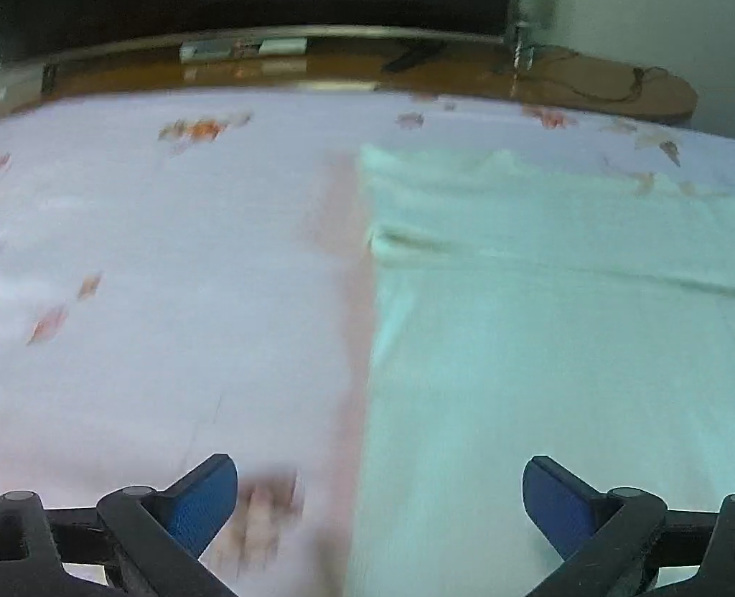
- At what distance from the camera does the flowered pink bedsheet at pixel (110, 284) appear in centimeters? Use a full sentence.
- The distance between the lens and the flowered pink bedsheet at pixel (110, 284) is 33.7 cm.
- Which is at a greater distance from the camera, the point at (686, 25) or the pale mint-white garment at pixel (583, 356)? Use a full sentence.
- Comparing the point at (686, 25) with the pale mint-white garment at pixel (583, 356), the object at greater depth is the point at (686, 25).
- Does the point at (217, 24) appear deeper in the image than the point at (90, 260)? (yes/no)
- Yes.
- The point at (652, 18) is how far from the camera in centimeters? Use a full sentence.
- From where the picture was taken, the point at (652, 18) is about 107.0 cm away.
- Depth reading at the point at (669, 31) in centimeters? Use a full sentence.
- From the look of it, the point at (669, 31) is 108.0 cm from the camera.
